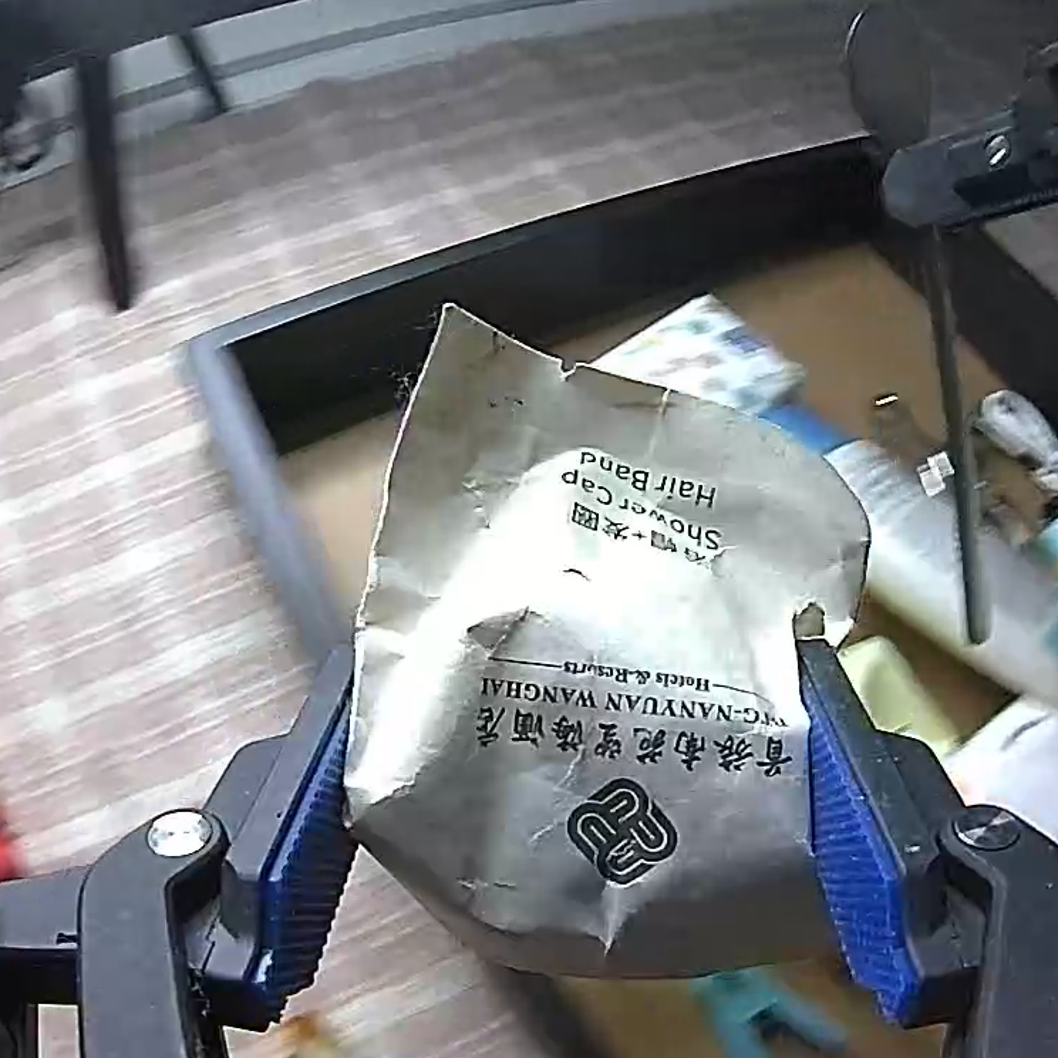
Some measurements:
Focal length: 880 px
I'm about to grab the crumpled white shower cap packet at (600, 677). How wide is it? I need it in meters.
0.057 m
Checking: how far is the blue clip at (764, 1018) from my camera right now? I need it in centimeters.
19.5 cm
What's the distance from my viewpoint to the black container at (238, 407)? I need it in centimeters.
24.0 cm
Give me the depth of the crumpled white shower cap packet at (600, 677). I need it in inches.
3.9 in
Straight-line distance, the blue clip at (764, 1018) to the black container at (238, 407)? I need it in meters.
0.228 m
